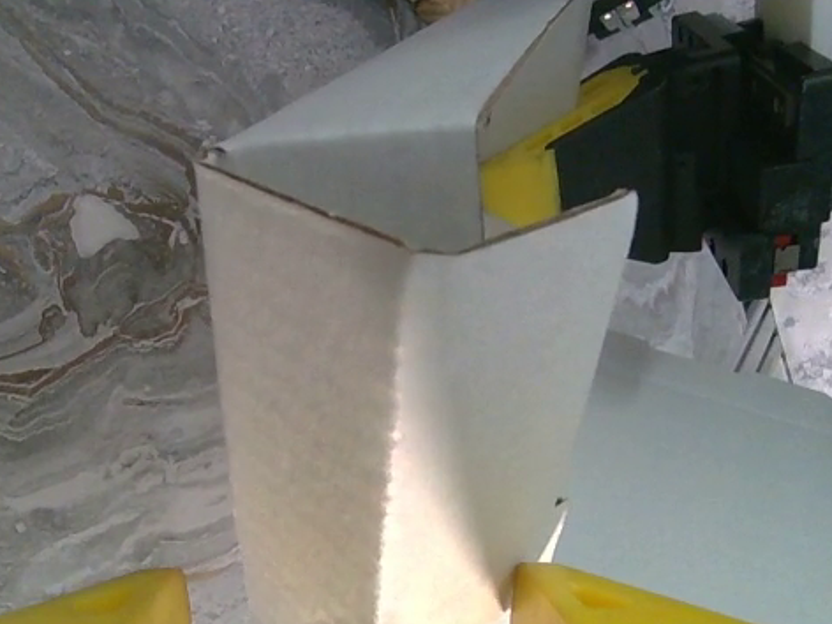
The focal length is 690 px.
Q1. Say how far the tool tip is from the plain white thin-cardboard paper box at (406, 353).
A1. 1.9 in.

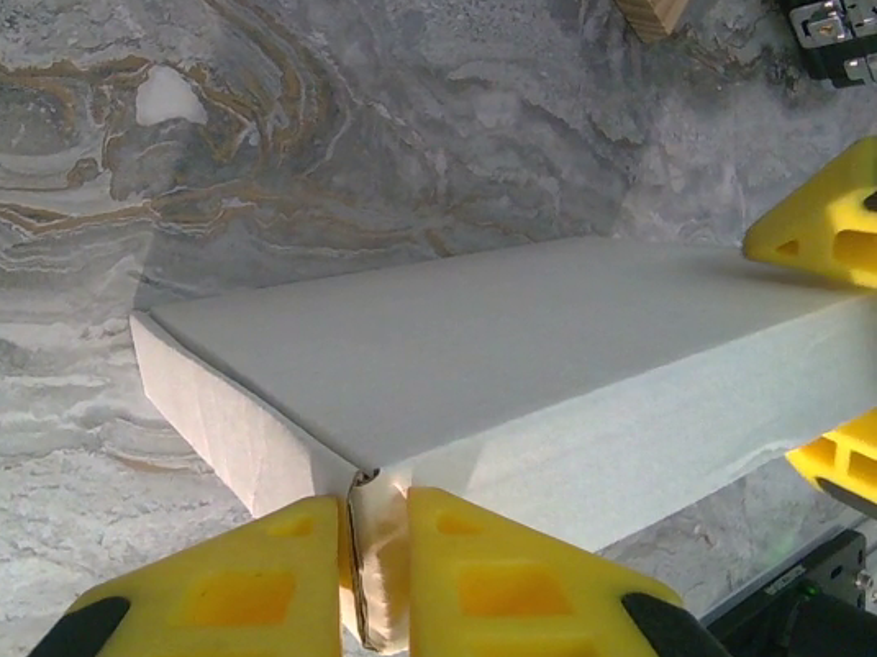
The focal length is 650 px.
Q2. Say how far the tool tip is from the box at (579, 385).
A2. 1.8 in.

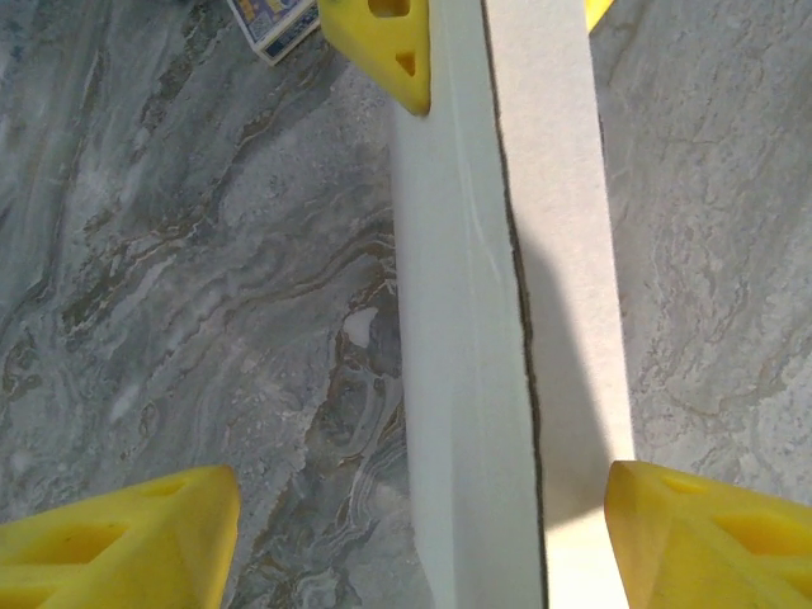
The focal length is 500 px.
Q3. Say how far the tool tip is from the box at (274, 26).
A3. 11.8 in.

